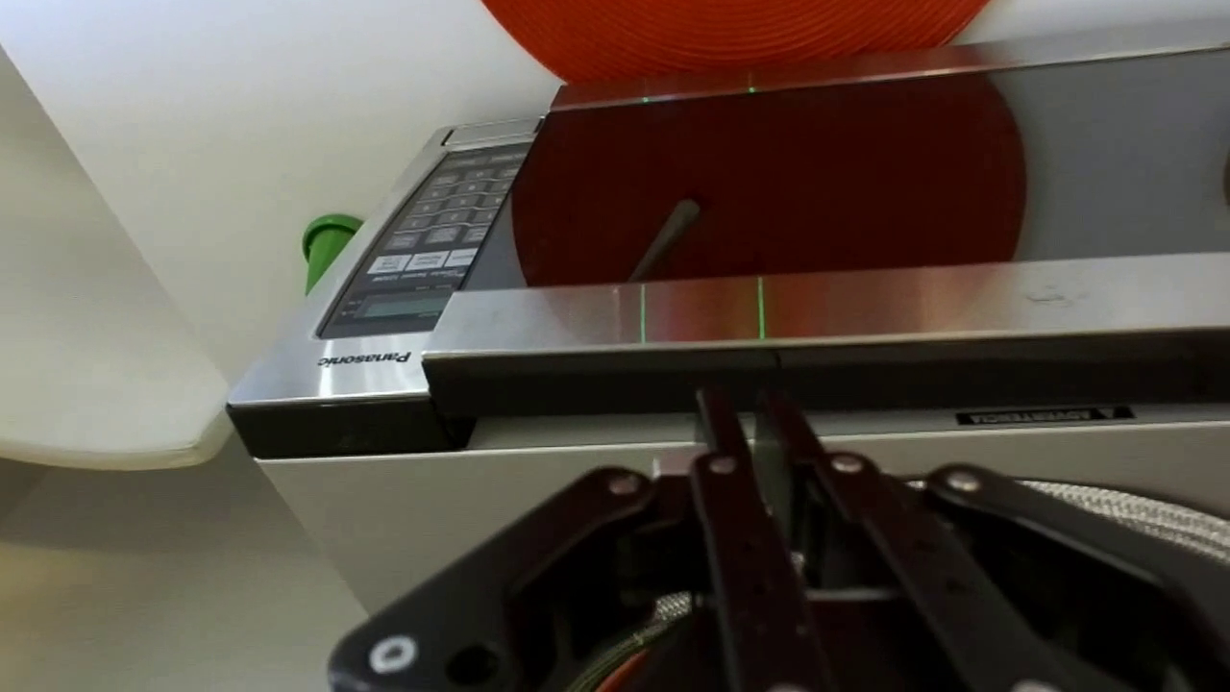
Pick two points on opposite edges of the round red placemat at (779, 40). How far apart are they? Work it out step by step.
Physical size ≈ 27.3 cm
Endpoints: (517, 40), (947, 40)
Size in pixels = 947 - 517 = 430 px
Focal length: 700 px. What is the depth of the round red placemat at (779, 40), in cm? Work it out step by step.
Distance = focal length * physical size / size in pixels = 700 * 27.3 / 430 = 44.4 cm
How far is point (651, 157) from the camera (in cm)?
36.3
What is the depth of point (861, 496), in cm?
11.7
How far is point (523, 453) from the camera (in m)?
0.269
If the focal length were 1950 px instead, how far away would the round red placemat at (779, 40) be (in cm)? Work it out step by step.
Distance = focal length * physical size / size in pixels = 1950 * 27.3 / 430 = 123.8 cm
